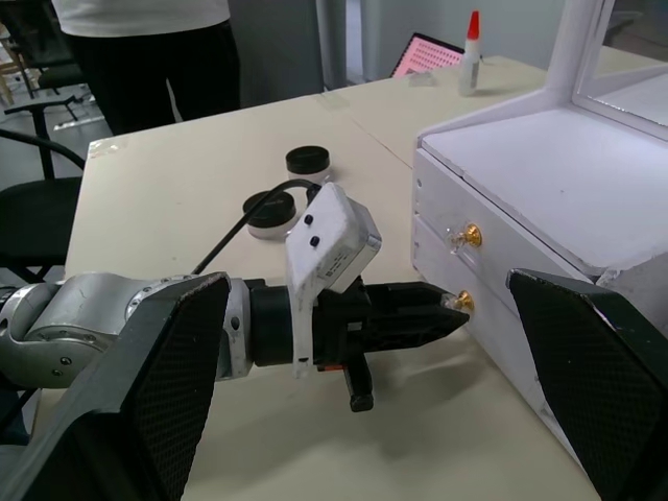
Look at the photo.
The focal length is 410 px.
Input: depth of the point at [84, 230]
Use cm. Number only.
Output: 45.2
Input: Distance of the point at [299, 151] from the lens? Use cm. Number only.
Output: 50.6
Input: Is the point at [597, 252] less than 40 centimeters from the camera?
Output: yes
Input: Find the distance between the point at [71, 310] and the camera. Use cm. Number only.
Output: 21.3
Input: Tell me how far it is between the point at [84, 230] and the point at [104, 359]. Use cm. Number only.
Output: 46.0
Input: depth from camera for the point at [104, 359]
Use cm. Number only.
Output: 6.2
